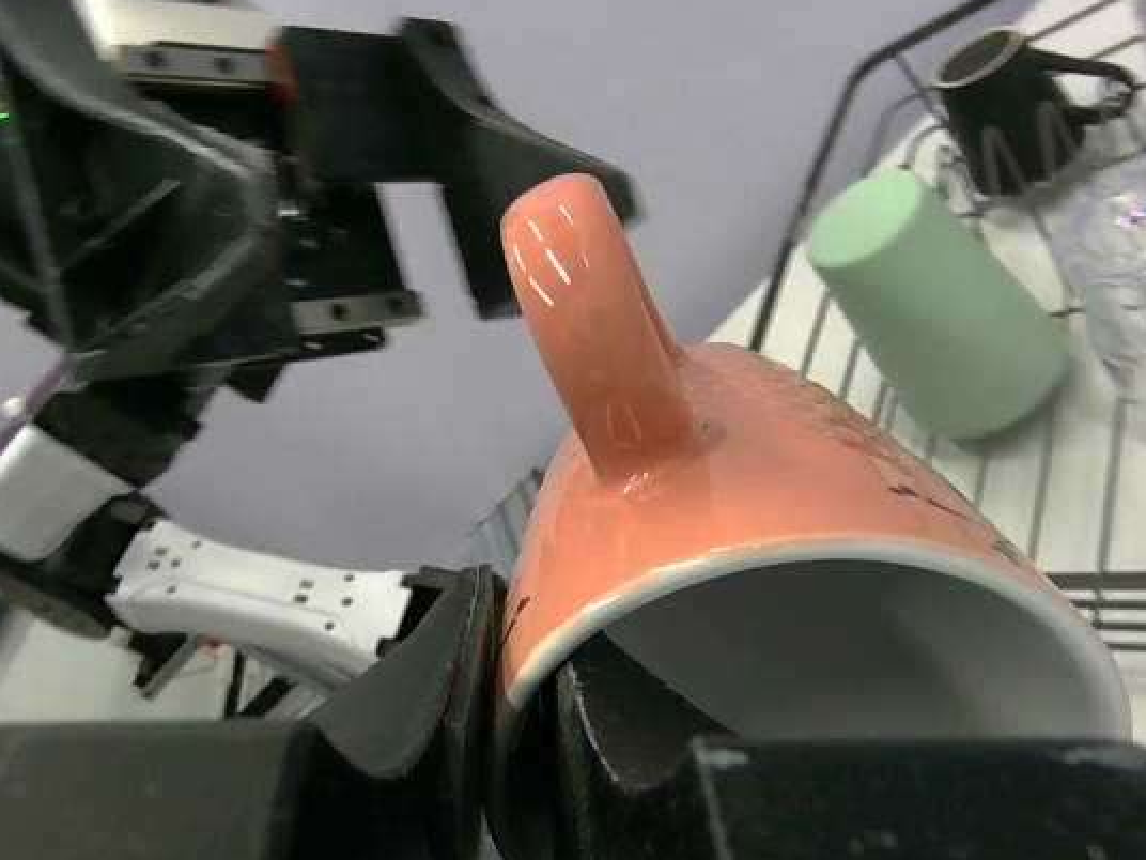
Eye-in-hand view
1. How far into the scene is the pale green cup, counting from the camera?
40.3 centimeters
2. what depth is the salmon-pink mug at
9.7 centimeters
